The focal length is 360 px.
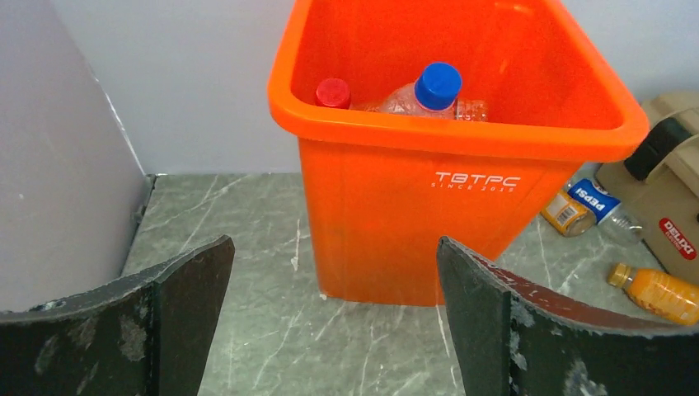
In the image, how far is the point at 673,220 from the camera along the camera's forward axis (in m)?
0.591

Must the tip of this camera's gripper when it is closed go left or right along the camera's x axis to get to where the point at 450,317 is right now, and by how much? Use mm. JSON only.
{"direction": "right", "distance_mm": 43}

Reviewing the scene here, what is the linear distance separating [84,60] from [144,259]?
32.2 centimetres

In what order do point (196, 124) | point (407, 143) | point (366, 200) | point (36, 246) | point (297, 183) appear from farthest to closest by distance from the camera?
1. point (297, 183)
2. point (196, 124)
3. point (36, 246)
4. point (366, 200)
5. point (407, 143)

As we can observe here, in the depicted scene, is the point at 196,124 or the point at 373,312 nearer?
the point at 373,312

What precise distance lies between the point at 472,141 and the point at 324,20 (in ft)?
0.946

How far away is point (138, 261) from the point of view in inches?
23.12

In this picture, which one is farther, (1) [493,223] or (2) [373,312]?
(2) [373,312]

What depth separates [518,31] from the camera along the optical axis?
17.66 inches

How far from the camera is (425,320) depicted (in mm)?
551

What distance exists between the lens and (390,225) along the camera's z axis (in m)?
0.379

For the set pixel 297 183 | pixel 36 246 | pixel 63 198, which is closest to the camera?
pixel 36 246

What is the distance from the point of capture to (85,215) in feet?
1.708

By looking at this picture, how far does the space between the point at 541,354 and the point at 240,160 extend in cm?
69.8

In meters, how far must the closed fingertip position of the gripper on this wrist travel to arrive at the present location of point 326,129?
0.129

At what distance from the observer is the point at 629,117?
0.900ft

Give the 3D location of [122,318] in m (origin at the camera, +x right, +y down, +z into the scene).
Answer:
(-0.049, 0.026, 0.077)

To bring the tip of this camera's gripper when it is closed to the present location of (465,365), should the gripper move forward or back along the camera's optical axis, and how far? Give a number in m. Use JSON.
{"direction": "back", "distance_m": 0.036}

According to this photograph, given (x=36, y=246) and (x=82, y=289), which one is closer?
(x=36, y=246)

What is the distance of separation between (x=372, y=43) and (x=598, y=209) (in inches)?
20.30

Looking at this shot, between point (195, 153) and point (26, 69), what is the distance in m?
0.290

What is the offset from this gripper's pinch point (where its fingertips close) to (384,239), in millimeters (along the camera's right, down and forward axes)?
(47, 27, 257)

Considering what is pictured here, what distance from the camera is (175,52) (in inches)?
21.34

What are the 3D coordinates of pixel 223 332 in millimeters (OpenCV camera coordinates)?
(-185, 195, 524)

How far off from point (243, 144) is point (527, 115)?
1.607 ft

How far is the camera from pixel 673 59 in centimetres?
59.1

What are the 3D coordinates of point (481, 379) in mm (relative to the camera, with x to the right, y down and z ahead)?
(37, 50, 98)
